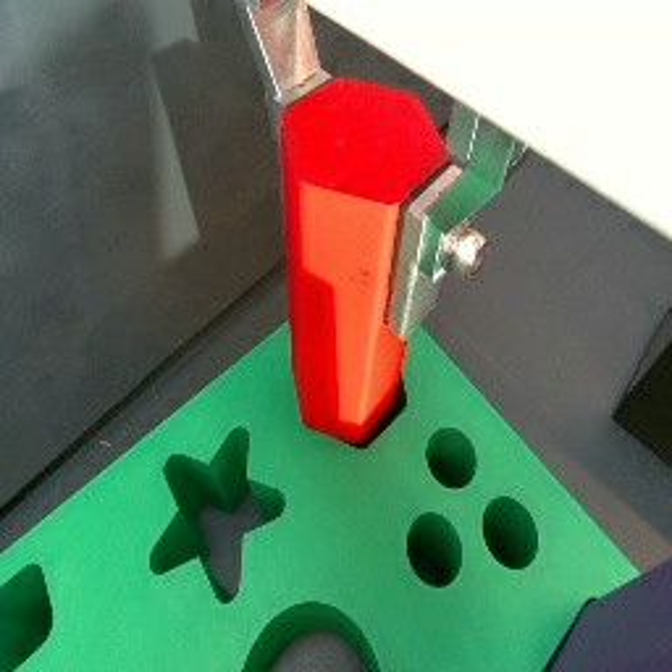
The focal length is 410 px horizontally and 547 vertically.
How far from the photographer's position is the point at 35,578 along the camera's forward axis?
0.171m

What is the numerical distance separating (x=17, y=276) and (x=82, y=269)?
0.103 ft

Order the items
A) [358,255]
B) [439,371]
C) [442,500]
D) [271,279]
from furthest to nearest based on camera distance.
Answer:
[271,279] → [439,371] → [442,500] → [358,255]

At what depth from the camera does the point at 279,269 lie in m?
0.302

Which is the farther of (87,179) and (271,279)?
(271,279)

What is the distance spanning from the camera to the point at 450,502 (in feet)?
0.562

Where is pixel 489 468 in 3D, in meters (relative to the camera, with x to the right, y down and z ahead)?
(0.070, 0.042, 0.177)

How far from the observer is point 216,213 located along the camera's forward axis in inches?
10.74

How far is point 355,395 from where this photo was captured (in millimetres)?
154

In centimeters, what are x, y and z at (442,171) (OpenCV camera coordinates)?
(3.0, -3.3, 10.9)

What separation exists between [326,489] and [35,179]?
0.665 ft

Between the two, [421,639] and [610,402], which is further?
[610,402]

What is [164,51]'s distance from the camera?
25.3 cm

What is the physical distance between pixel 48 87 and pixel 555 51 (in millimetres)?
258

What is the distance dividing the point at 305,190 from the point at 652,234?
323mm

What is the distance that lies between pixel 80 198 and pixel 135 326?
63mm

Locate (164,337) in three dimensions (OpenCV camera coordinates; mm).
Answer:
(-104, -1, 259)

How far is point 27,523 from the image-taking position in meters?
0.223

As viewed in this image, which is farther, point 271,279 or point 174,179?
point 271,279

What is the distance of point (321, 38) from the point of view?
305 millimetres

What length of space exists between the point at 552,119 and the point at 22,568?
213 mm

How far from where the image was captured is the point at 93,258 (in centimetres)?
23.9

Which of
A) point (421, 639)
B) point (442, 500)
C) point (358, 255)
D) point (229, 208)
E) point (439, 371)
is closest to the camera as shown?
point (358, 255)
